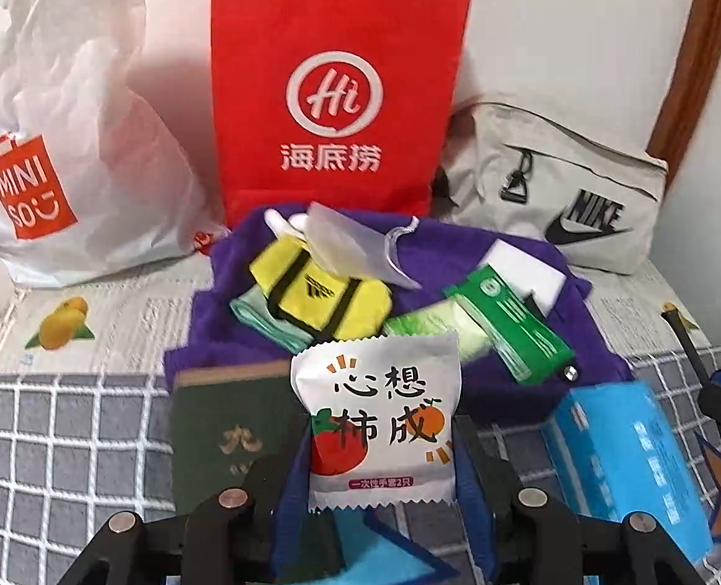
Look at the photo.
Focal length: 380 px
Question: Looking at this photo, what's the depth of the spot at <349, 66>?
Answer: Roughly 298 millimetres.

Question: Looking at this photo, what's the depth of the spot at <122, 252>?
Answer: Roughly 309 millimetres.

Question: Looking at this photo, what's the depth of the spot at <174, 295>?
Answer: Roughly 327 millimetres.

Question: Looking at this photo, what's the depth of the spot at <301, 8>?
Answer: Roughly 256 millimetres.

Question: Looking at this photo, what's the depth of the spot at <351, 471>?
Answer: Roughly 102 millimetres.

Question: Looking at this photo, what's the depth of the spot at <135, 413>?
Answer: Roughly 221 millimetres.

